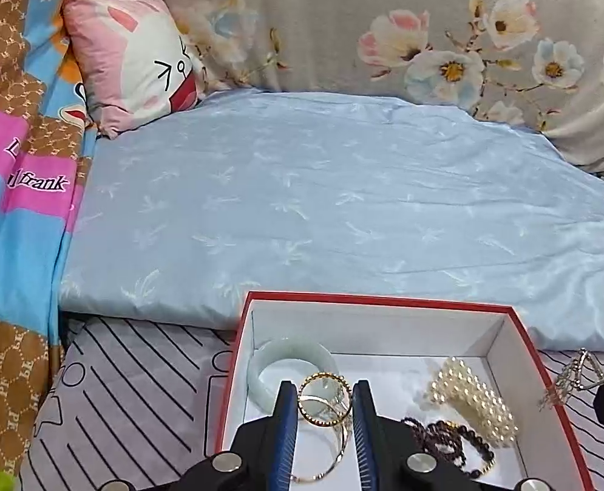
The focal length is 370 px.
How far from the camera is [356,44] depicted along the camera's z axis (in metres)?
0.878

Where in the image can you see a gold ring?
(323,406)

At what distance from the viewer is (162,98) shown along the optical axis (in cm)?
75.9

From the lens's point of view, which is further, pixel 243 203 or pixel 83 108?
pixel 83 108

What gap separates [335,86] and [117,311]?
86.6 cm

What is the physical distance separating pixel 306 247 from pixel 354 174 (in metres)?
0.223

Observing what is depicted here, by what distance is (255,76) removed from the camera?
0.953 m

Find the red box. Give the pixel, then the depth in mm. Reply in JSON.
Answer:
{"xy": [553, 434], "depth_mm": 194}

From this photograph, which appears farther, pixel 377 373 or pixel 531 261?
pixel 531 261

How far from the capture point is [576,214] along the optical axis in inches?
23.36

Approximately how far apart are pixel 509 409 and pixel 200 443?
25.4cm

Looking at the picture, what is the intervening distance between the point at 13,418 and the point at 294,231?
0.356m

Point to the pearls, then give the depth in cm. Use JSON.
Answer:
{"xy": [474, 400], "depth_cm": 25.2}

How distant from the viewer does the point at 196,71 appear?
91.9 cm

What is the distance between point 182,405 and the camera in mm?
258

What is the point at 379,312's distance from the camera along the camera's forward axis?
29.3 cm

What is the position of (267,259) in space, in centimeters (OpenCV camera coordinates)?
(-3.4, 1.3, 36.5)

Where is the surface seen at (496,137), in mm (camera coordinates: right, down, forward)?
(509, -302, 871)

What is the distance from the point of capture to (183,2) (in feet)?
2.667
